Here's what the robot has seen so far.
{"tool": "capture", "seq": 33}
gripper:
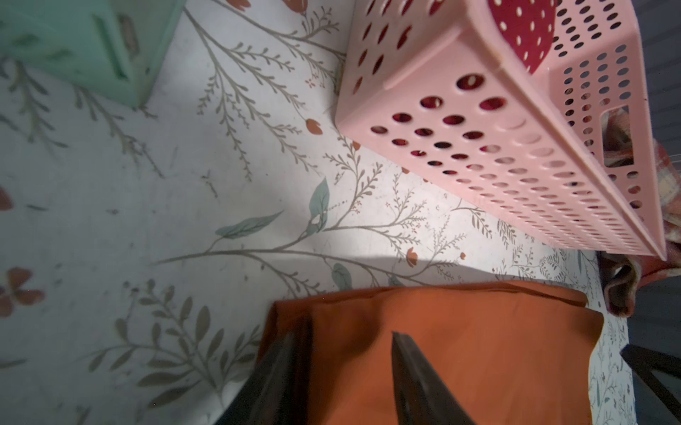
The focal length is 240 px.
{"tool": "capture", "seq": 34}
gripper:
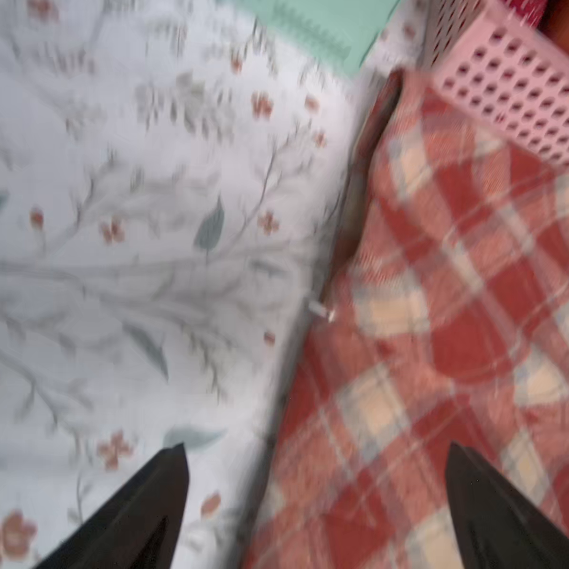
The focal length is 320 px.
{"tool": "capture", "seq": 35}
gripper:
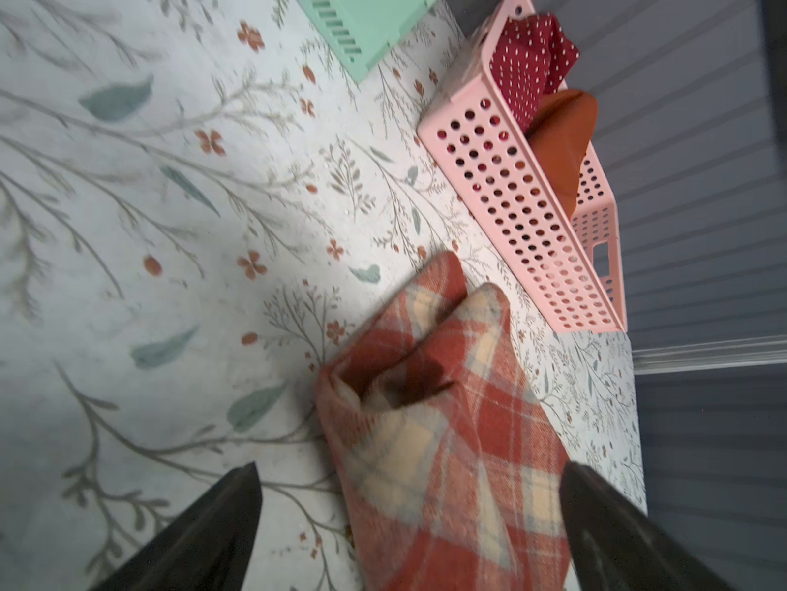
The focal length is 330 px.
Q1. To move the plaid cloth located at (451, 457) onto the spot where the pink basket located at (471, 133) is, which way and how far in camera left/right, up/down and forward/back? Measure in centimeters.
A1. Right 3.3 cm / up 20.8 cm / forward 11.4 cm.

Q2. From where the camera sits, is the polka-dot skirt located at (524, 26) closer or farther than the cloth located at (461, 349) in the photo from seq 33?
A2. Closer.

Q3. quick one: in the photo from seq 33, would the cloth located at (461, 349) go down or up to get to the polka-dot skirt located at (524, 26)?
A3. Up.

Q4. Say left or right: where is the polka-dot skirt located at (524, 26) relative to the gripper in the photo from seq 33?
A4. Right.

